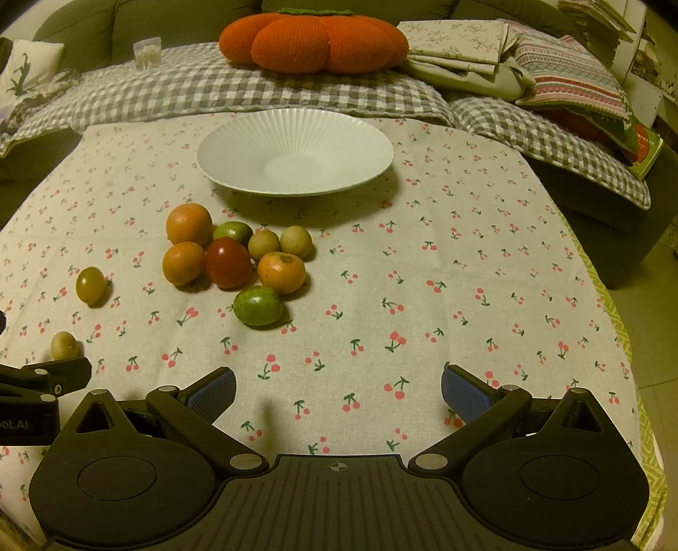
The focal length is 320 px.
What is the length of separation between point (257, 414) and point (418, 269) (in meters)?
0.172

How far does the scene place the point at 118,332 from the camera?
0.196 meters

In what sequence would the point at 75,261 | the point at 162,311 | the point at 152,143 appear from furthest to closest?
the point at 152,143 > the point at 75,261 > the point at 162,311

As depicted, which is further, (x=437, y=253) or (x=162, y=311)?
(x=437, y=253)

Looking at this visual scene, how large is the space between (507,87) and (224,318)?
26.96 inches

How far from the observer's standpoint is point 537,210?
343mm

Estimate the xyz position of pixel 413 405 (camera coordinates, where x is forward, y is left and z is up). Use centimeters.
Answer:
(18.9, -4.7, -7.2)

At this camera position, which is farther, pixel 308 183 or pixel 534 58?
pixel 534 58

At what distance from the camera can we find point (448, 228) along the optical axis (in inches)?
11.87

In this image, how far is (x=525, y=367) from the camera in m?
0.211

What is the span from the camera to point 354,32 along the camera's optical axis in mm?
385

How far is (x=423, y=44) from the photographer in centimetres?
53.3

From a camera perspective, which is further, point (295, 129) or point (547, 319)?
point (295, 129)

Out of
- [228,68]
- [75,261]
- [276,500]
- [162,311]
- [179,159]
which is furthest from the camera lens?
[228,68]

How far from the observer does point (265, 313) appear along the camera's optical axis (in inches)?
8.04

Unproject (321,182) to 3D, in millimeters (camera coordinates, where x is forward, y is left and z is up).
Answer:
(320, 20, 117)

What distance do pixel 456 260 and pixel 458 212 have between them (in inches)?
3.12

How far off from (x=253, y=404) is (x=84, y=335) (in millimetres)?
158

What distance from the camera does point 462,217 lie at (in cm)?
31.7

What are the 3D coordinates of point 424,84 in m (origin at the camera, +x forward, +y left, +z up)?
(0.531, -0.174, 0.428)

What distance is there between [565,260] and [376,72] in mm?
468

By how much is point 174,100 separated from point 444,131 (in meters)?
0.452

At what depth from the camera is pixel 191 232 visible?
23.4 cm
